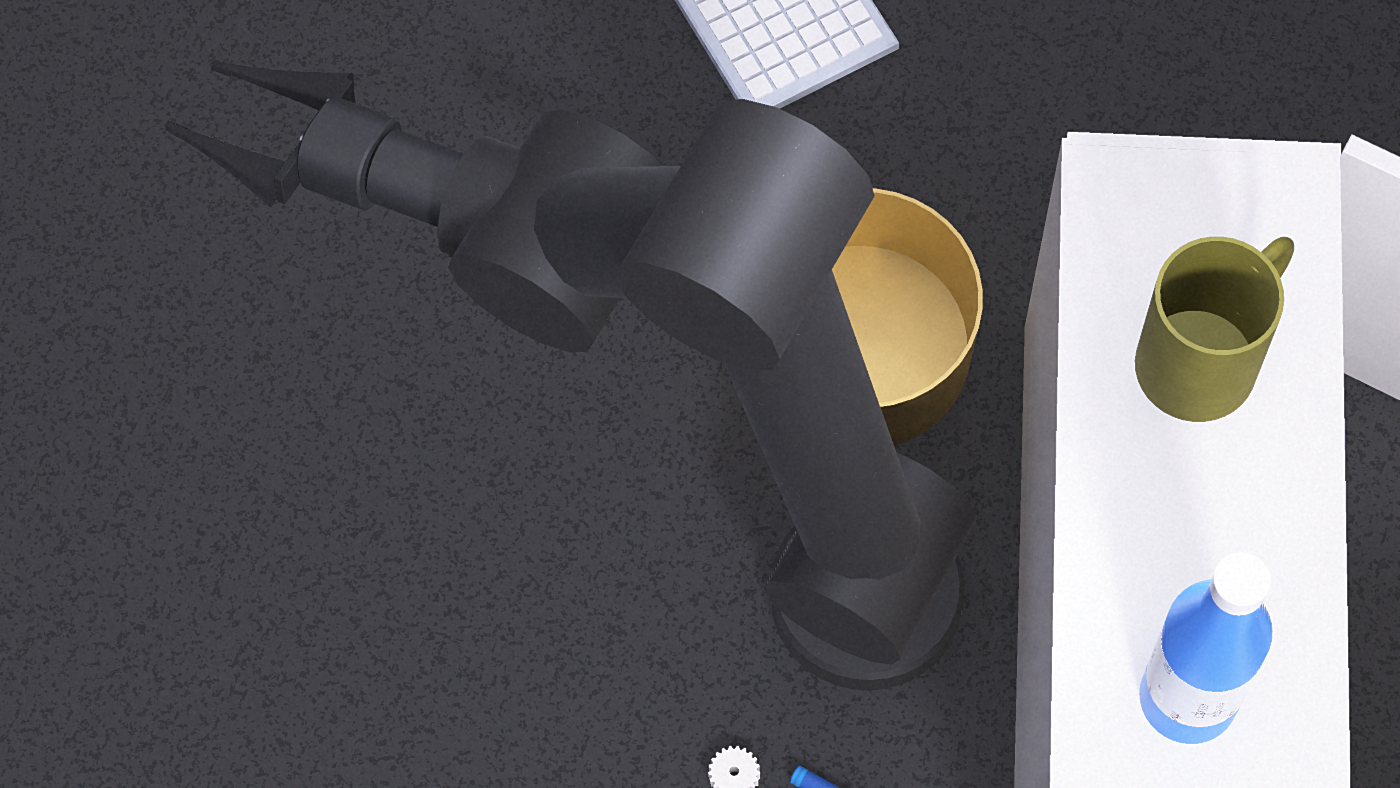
Along the optical axis, the gear seen at (x=732, y=764) lies beyond the bottle seen at (x=1208, y=652) by 0.5 m.
The mug seen at (x=1215, y=315) appears at a camera distance of 2.0 m.
Point (x=1172, y=34) has a depth from the camera of 2.4 m.
Point (x=884, y=675) and point (x=832, y=276) differ in depth, and the closer of them is point (x=832, y=276).
